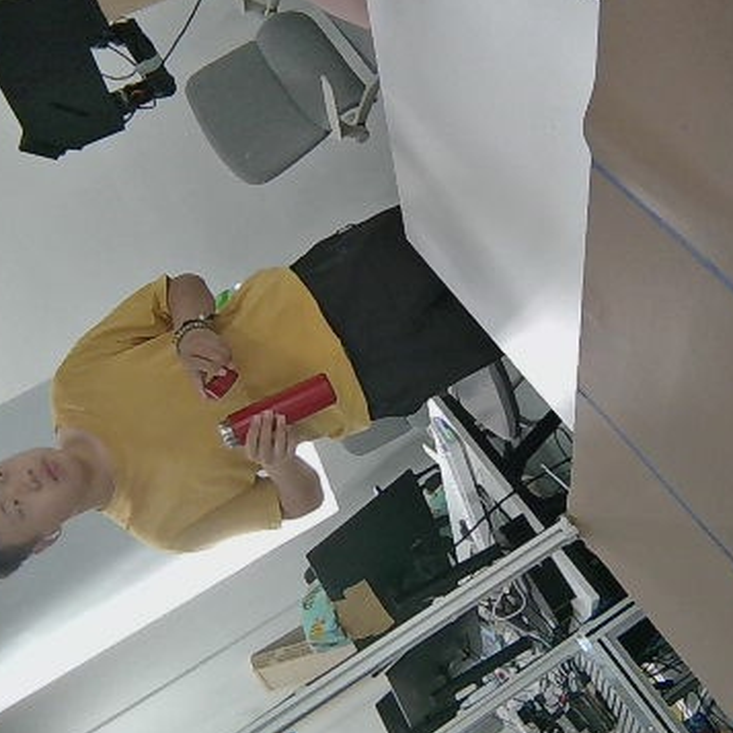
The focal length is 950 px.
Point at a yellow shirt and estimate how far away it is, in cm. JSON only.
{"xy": [187, 493], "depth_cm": 188.0}
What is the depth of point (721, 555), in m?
1.120
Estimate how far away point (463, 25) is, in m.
1.253
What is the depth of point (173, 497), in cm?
187.5
